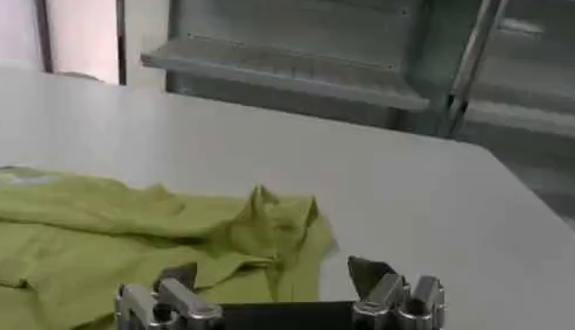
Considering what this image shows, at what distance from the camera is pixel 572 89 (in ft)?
4.97

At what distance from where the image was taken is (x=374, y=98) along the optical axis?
3.979 ft

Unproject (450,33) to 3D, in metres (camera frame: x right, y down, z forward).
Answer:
(0.515, -0.415, 1.274)

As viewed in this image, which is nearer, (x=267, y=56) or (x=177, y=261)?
(x=177, y=261)

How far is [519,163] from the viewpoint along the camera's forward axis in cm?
154.7

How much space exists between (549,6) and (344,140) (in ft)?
3.90

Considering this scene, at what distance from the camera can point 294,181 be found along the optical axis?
0.46 metres

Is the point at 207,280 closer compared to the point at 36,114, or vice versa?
the point at 207,280

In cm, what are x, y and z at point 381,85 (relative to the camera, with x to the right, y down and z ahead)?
(30.7, -25.7, 130.0)

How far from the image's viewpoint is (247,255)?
0.991 ft

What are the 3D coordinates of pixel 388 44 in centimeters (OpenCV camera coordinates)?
(37.5, -44.4, 148.6)

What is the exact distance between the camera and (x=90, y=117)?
20.96 inches

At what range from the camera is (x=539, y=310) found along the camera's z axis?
323mm

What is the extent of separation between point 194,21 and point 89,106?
3.386 feet

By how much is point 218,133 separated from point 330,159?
6.37 inches

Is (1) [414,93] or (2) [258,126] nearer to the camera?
(2) [258,126]

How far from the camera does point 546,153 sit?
1.53m

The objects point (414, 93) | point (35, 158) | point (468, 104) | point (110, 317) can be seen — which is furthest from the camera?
point (414, 93)

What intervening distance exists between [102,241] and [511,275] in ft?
1.20

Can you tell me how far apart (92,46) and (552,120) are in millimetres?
1855

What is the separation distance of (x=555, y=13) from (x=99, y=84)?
1474 mm

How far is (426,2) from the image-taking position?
55.56 inches

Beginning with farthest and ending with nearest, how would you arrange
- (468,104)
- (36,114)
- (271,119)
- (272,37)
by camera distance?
(272,37) > (468,104) > (271,119) > (36,114)
